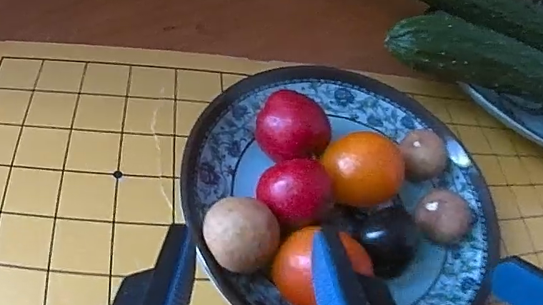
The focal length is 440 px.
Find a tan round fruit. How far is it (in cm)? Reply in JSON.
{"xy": [242, 235], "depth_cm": 13.9}
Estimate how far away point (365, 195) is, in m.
0.17
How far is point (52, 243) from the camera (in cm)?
14.9
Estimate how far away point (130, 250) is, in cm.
15.6
